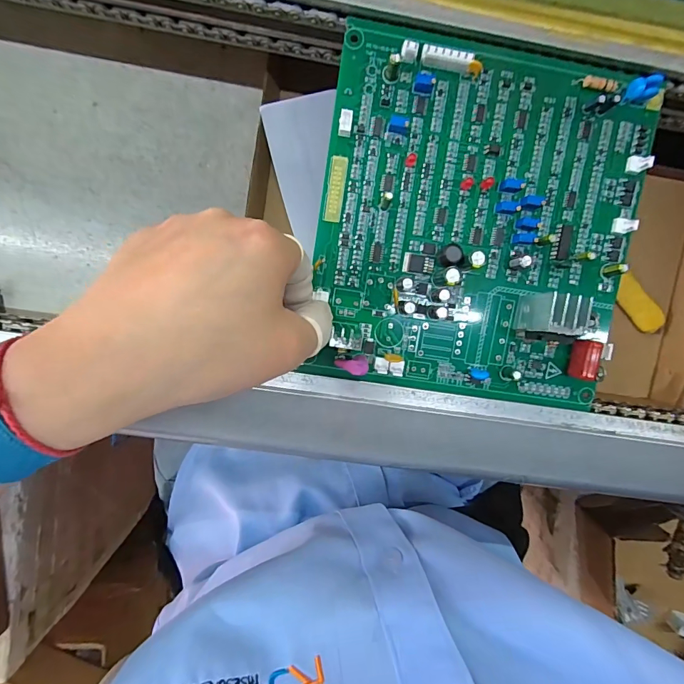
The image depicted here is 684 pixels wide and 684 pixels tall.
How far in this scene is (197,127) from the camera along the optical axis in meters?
0.313

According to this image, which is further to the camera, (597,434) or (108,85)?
(108,85)

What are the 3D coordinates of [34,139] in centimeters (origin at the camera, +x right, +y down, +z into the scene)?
(-23.0, -15.2, 30.5)

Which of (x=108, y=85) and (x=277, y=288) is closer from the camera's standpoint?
(x=277, y=288)

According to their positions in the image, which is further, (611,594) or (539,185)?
(611,594)

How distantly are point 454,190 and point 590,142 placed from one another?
0.263 ft

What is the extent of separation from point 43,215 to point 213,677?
33.2cm

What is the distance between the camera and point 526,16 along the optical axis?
213mm

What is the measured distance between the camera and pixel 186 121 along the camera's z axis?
1.024ft

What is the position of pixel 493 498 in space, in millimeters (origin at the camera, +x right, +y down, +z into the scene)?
(178, 185, 470)

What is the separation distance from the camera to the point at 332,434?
224 mm

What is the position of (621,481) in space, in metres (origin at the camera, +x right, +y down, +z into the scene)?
(0.165, 0.082, 0.236)

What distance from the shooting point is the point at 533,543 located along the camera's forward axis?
0.611 m

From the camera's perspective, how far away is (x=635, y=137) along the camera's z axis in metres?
0.231

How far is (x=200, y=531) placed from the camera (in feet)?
1.139

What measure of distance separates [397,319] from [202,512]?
255 mm

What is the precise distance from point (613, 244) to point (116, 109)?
1.164ft

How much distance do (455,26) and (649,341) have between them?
29.0 cm

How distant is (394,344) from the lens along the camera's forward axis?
23.3cm

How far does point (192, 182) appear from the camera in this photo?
315 mm

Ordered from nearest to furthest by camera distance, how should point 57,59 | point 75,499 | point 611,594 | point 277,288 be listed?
point 277,288 < point 57,59 < point 611,594 < point 75,499

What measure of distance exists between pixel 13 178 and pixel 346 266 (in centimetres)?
27.5

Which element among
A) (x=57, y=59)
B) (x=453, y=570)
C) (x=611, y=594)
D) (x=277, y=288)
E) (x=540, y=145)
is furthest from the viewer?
(x=611, y=594)
